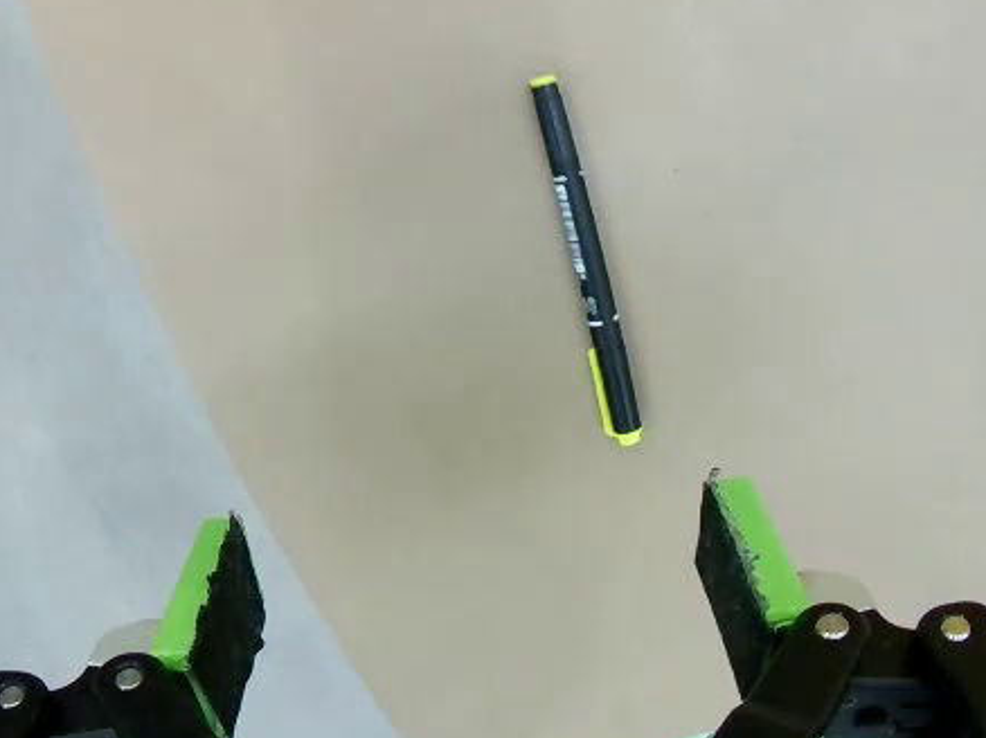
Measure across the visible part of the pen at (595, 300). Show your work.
True size ≈ 13.3 cm
Edge pixels: (547, 75), (626, 445)
Apparent size = √((626 - 547)² + (445 - 75)²) = 378 px
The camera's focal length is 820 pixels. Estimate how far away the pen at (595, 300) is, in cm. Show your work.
Distance = focal length × true size / apparent size = 820 × 13.3 / 378 = 28.9 cm
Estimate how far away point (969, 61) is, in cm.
24.2
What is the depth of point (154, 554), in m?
1.388
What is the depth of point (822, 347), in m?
0.271
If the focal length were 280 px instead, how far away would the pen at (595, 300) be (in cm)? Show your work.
Distance = focal length × true size / apparent size = 280 × 13.3 / 378 = 9.9 cm
